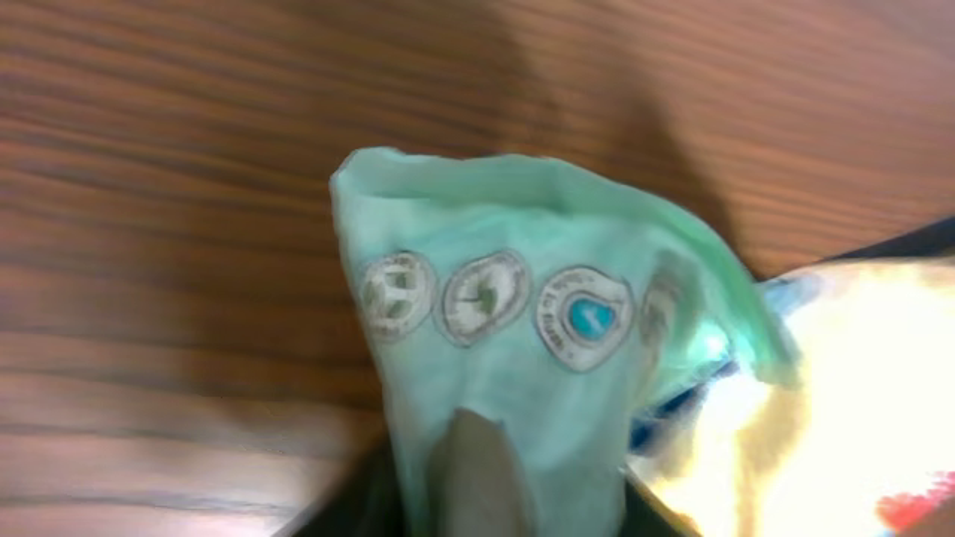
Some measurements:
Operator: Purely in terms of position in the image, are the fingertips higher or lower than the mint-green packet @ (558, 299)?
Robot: lower
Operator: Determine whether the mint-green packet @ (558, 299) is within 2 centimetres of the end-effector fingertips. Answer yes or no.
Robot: no
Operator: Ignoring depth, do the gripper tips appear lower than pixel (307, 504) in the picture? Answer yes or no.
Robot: no
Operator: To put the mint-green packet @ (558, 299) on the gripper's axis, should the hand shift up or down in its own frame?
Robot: up
